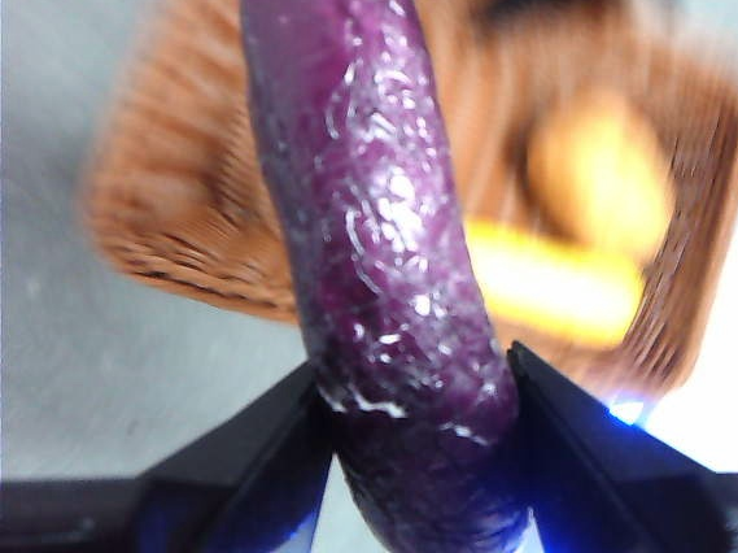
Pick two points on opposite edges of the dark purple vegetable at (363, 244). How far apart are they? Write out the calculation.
True size ≈ 2.7 cm
Edges: (291, 263), (460, 219)
Size in pixels = √((460 − 291)² + (263 − 219)²) = 175 px
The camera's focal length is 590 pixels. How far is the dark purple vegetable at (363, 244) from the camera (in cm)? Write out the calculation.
Distance = focal length × true size / size in pixels = 590 × 2.7 / 175 = 9.1 cm
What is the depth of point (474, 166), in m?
0.347
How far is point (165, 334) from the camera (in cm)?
37.1
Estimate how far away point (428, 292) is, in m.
0.084
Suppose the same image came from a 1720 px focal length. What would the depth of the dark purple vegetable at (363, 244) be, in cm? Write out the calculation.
Distance = focal length × true size / size in pixels = 1720 × 2.7 / 175 = 26.5 cm
